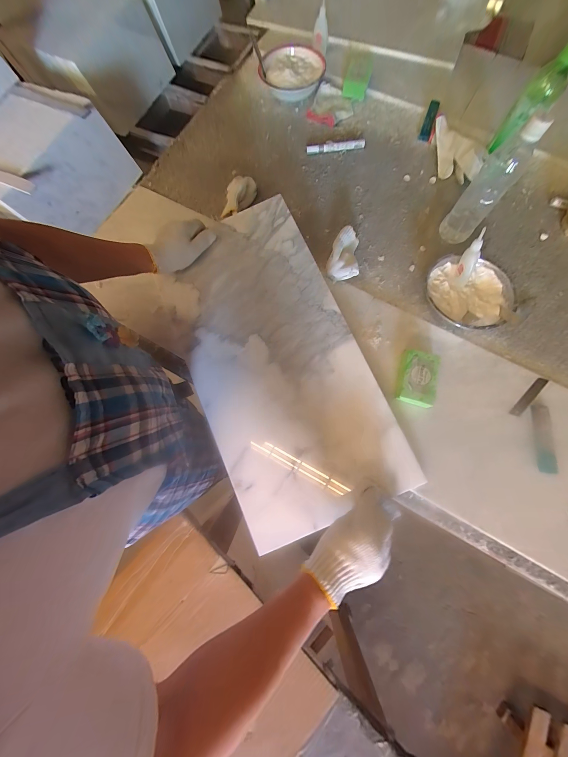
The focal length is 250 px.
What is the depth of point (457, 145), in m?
0.540
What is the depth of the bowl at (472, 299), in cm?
47.8
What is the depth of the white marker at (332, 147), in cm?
60.2
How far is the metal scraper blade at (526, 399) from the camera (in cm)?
44.3
